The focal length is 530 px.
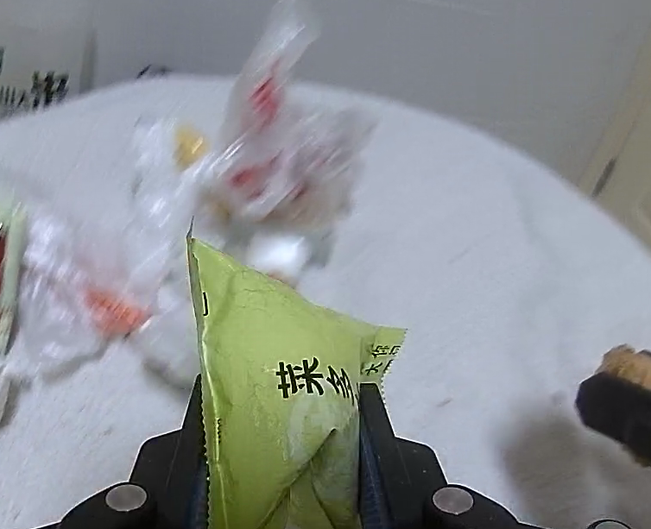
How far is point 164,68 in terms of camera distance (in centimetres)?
110.6

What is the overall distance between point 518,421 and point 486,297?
80 millimetres

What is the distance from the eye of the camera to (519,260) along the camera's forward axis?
323mm

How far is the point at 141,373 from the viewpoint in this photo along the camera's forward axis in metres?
0.232

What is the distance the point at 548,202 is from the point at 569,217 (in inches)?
0.76

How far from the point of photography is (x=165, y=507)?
0.074 metres

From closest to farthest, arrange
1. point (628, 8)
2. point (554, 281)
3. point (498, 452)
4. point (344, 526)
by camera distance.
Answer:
1. point (344, 526)
2. point (498, 452)
3. point (554, 281)
4. point (628, 8)

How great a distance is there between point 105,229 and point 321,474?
0.235 m

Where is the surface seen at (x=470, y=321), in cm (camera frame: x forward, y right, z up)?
(28.1, 7.8, -3.1)

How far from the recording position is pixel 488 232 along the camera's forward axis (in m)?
0.338

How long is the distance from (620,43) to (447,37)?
414 millimetres

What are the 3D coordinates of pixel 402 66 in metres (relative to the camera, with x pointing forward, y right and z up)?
(1.100, 0.172, 0.422)

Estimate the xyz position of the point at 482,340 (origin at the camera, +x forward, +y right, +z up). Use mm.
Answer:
(273, 82, -40)

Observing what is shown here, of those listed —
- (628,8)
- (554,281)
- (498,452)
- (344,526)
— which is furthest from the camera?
(628,8)

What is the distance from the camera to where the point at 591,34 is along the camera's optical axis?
3.311 feet

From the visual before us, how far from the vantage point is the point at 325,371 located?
10.7cm

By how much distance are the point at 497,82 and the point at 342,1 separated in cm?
38.7

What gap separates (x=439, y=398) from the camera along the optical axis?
0.802ft

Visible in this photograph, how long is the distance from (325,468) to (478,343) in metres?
0.188

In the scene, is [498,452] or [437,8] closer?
[498,452]

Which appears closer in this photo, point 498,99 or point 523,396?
point 523,396

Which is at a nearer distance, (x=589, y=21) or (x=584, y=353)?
(x=584, y=353)

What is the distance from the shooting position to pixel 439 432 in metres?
0.231
